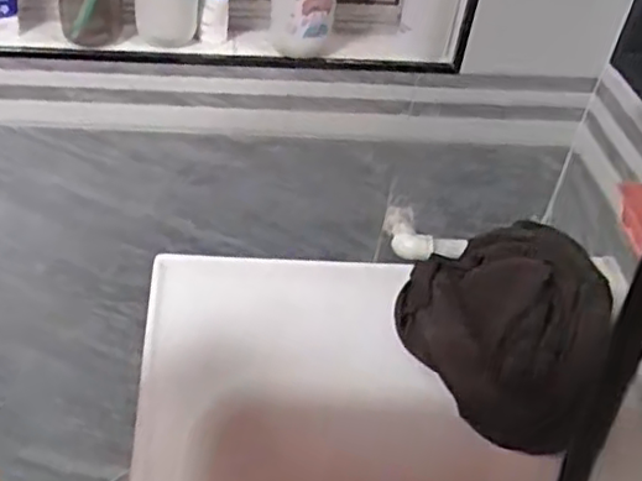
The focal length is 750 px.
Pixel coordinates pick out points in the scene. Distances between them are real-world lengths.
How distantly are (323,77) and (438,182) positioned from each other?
8.80 inches

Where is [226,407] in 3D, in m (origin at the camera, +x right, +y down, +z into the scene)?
(-0.092, 0.162, 0.731)

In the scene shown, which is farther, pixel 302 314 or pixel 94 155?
pixel 94 155

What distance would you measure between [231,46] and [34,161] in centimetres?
29.6

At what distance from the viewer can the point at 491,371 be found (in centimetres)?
73.0

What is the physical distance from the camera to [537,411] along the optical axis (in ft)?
2.309

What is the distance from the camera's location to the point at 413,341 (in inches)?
30.56

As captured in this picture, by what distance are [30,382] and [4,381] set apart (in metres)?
0.042

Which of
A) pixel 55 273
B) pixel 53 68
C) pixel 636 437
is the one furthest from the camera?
pixel 55 273

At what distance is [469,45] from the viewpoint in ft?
4.153

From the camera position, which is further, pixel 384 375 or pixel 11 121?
pixel 11 121

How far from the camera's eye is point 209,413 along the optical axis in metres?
0.720

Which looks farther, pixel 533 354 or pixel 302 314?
pixel 302 314

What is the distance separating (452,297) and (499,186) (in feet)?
0.978

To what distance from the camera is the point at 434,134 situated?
991 mm

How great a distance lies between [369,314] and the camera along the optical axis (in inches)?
31.80

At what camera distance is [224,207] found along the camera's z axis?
1.014 m

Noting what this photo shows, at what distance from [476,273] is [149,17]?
488 mm

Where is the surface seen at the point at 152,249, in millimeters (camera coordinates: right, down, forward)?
(-235, 12, 1025)

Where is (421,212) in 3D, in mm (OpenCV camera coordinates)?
(136, -40, 1058)

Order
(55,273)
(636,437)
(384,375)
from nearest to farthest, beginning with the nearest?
(636,437) → (384,375) → (55,273)

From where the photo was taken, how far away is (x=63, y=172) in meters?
0.937

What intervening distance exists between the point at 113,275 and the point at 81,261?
0.048m
